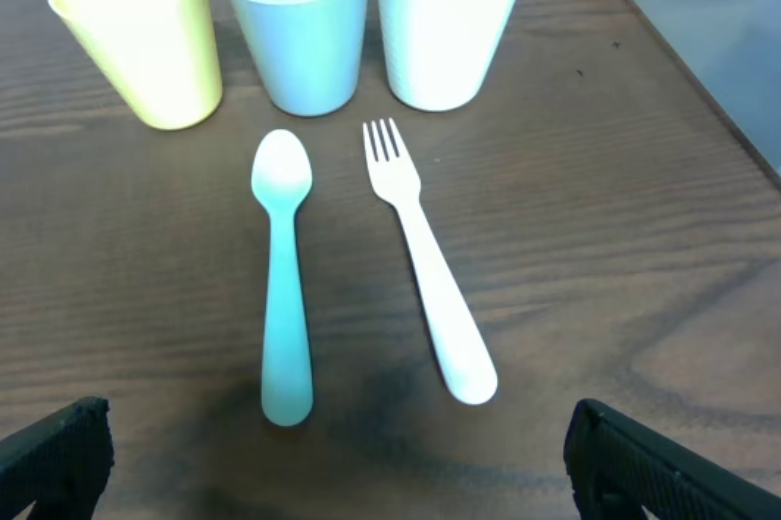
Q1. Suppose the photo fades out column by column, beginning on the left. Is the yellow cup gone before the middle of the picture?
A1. Yes.

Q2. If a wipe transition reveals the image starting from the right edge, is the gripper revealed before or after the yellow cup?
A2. Before.

